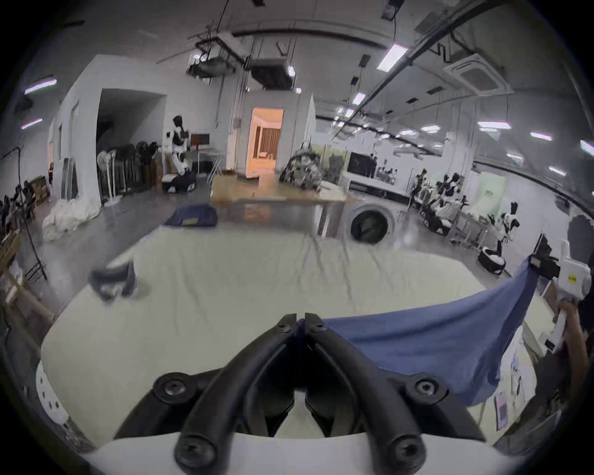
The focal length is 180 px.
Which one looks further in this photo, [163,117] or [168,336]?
[163,117]

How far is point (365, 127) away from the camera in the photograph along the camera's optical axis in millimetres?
6488

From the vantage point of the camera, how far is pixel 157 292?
0.425 meters

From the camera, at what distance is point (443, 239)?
10.511 feet

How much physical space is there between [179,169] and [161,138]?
1623 millimetres

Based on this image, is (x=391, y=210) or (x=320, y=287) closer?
(x=320, y=287)

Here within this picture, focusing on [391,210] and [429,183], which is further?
[429,183]

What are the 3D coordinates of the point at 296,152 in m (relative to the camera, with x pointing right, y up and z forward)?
(-0.003, 0.609, 1.157)

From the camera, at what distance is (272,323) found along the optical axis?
453 mm

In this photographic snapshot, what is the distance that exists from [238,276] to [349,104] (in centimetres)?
848.3

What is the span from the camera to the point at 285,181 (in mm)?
1240

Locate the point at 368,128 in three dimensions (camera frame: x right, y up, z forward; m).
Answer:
(3.208, 4.913, 6.495)

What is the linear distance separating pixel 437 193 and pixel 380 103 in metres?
5.117

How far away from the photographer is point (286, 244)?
84.3cm

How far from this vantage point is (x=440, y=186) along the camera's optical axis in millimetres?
3847

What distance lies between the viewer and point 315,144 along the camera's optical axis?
7001 millimetres

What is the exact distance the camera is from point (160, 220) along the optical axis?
2.025 m

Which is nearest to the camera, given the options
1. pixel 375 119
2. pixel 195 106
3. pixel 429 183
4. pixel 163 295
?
pixel 163 295

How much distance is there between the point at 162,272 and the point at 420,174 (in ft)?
24.817

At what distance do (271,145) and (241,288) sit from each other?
248.86 inches

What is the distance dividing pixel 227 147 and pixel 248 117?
4.533 ft

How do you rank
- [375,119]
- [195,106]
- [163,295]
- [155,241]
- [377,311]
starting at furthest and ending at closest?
[375,119], [195,106], [155,241], [377,311], [163,295]

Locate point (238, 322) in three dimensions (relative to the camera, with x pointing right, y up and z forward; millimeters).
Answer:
(-160, -231, 432)
